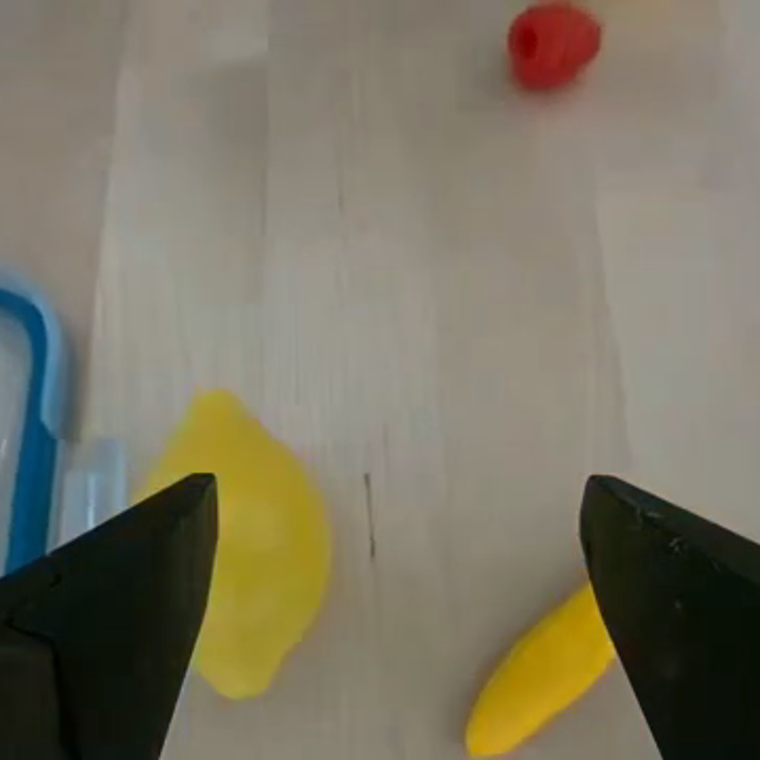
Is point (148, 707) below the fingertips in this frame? yes
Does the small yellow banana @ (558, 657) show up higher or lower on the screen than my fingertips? lower
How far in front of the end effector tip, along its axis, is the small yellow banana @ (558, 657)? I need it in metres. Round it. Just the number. 0.02
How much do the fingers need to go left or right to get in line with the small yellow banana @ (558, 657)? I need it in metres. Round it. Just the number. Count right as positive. 0.04
